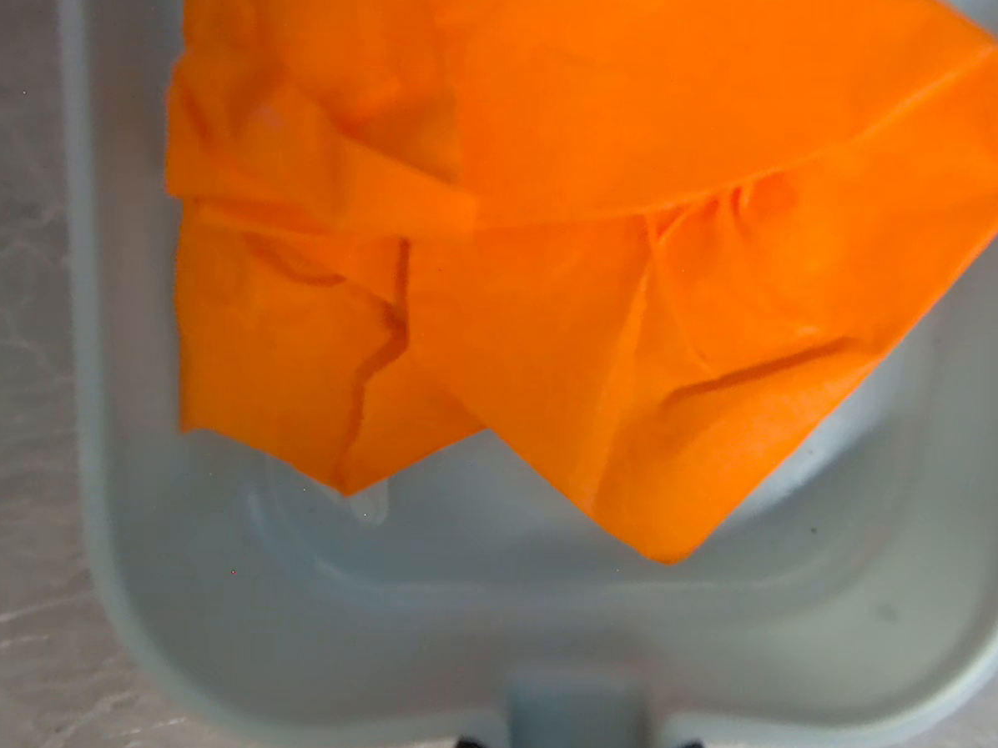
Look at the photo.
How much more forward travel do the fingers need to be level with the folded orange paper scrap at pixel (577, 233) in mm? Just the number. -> 8
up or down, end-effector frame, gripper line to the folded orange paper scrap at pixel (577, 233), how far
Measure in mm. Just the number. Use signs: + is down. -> -71
